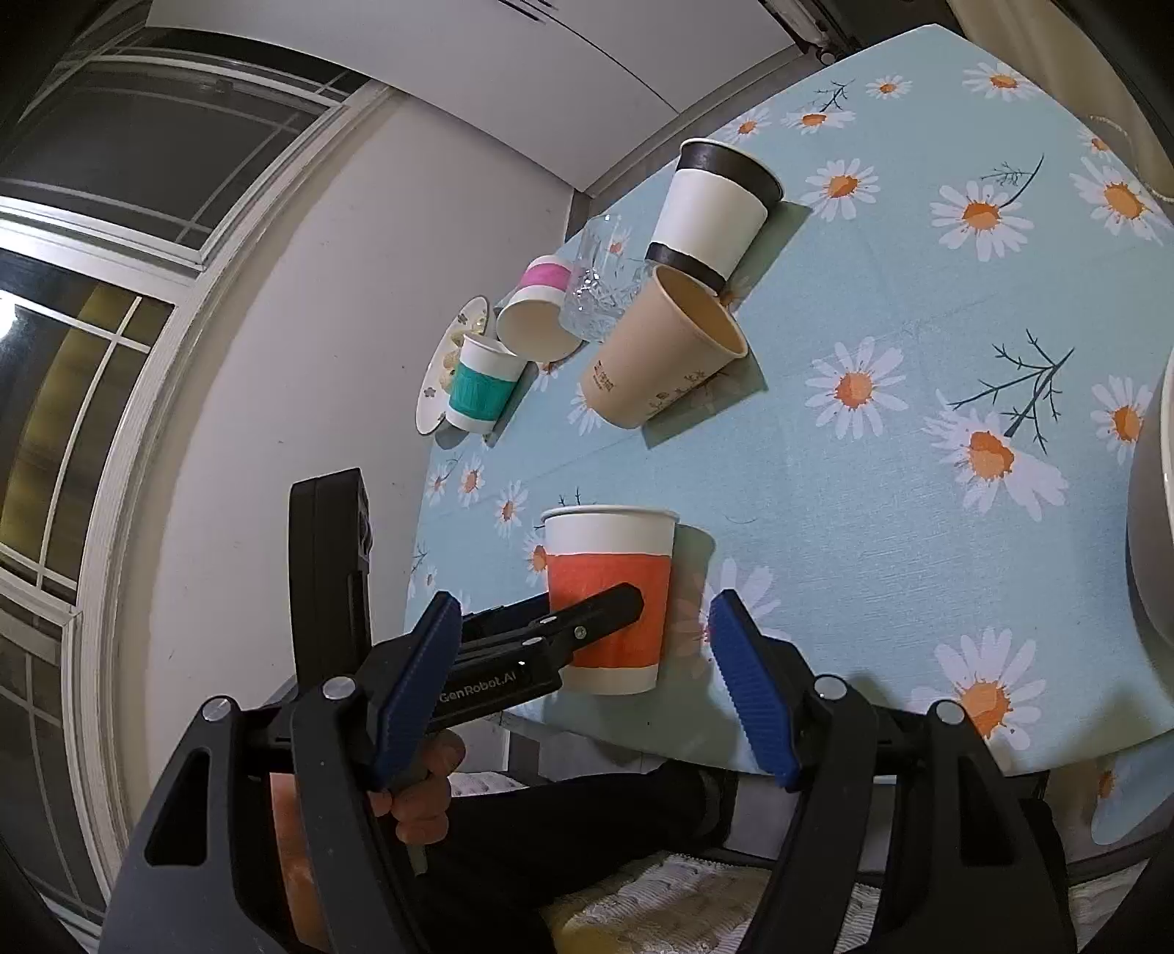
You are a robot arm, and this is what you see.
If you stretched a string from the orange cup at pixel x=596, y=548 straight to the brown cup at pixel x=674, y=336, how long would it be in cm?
11.3 cm
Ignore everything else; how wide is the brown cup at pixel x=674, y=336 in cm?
5.7 cm
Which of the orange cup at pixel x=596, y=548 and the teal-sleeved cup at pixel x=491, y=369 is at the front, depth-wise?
the orange cup
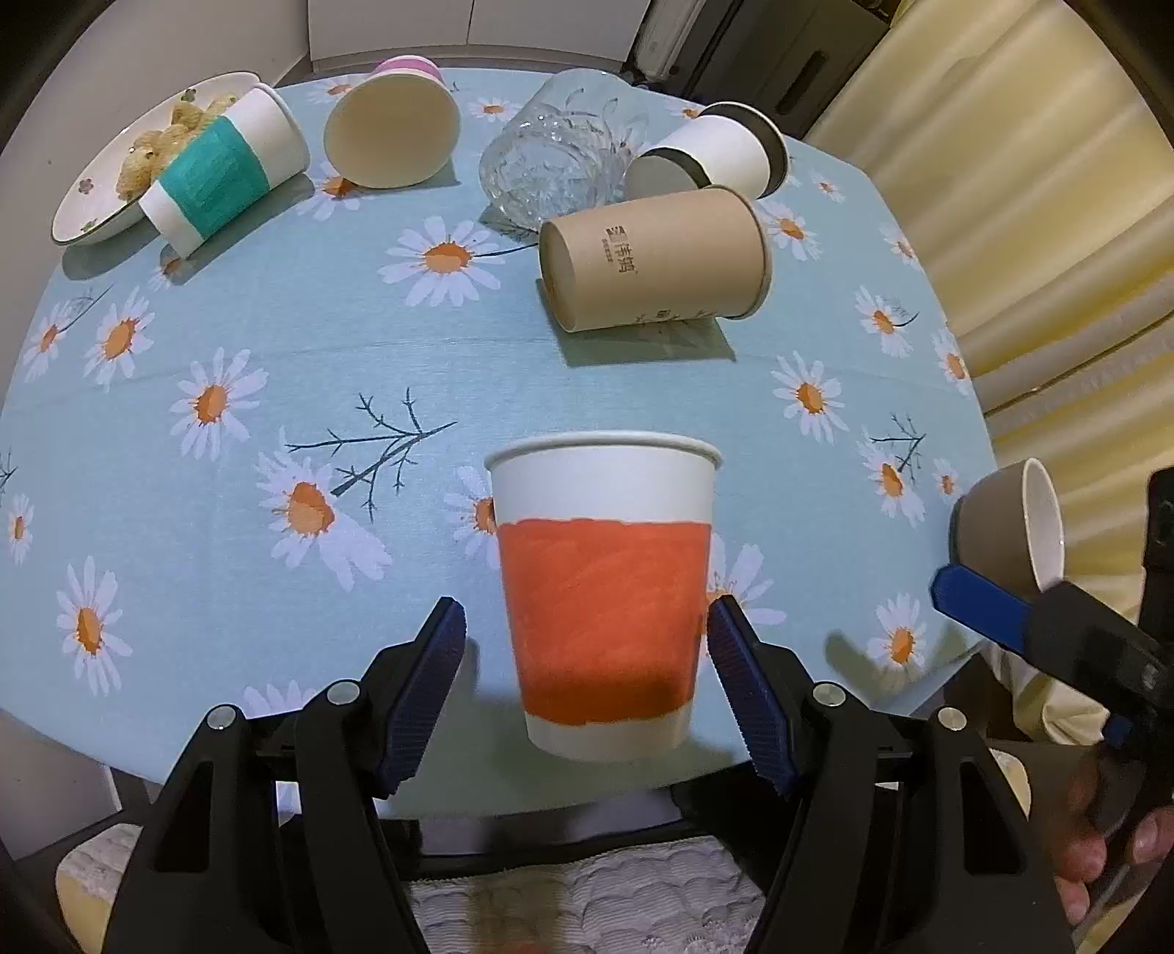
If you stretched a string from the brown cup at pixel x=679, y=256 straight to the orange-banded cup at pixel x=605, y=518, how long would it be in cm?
11.8 cm
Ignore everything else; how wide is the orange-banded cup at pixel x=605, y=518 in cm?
5.5 cm
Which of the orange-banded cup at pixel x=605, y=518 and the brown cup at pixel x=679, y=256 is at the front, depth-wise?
the orange-banded cup
